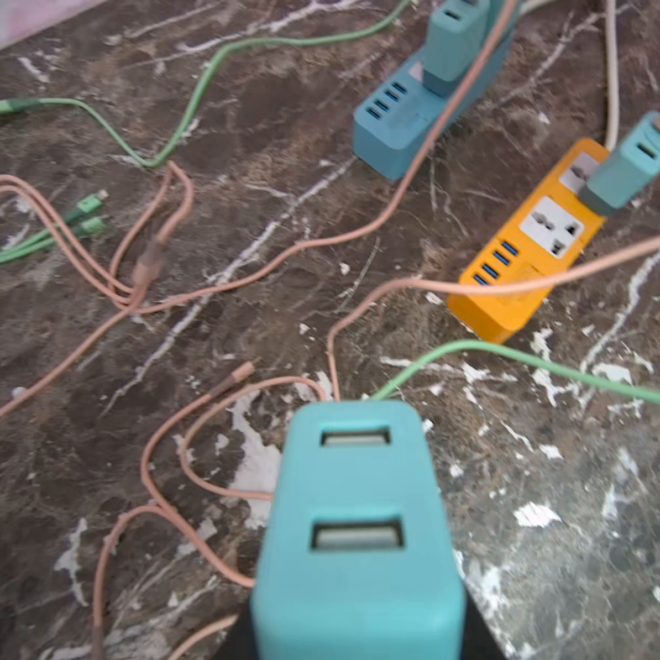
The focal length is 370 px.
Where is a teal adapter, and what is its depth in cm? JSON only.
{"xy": [358, 590], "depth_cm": 4.4}
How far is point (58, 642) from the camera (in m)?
0.206
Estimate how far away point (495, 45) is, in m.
0.277
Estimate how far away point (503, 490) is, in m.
0.233
